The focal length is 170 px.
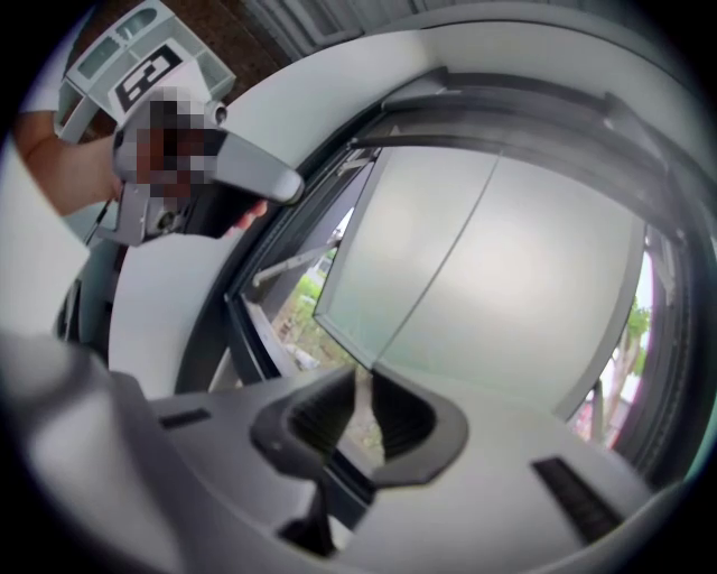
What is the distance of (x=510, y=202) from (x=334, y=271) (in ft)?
1.869

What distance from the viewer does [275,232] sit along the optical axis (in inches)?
15.29

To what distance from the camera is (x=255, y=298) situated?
1.520 ft

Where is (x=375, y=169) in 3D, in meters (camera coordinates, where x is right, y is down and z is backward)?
(0.049, -0.387, -0.512)

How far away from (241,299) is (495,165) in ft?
2.505

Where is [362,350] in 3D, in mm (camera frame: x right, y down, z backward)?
(3, 215, -519)

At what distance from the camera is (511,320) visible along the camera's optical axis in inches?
12.01

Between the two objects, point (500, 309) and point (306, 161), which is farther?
point (306, 161)

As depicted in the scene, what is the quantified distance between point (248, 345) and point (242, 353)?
0.096ft

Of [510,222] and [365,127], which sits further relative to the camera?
[365,127]

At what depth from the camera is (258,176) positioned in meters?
0.083

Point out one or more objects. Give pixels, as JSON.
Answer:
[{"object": "cord", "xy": [450, 251]}]

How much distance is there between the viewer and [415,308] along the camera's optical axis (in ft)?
1.455

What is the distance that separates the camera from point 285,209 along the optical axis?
39.5 cm

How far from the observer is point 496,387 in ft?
0.983

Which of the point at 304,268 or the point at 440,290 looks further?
the point at 304,268

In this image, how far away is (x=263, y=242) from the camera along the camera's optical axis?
38.2 cm

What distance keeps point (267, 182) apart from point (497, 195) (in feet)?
1.653
